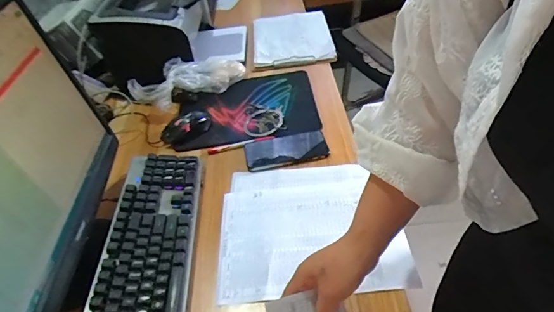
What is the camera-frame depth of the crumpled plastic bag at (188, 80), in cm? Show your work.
Edge pixels: (131, 96), (239, 62)
Real size across the view ≈ 27.3 cm
Size in pixels = sqrt((239 - 131)^2 + (96 - 62)^2) = 113 px
Focal length ≈ 380 px
Depth = focal length * real size / size in pixels = 380 * 27.3 / 113 = 91.8 cm
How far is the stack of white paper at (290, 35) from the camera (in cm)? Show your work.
Edge pixels: (253, 48), (332, 37)
Real size across the view ≈ 22.8 cm
Size in pixels = sqrt((332 - 253)^2 + (48 - 37)^2) = 80 px
Depth = focal length * real size / size in pixels = 380 * 22.8 / 80 = 108.3 cm
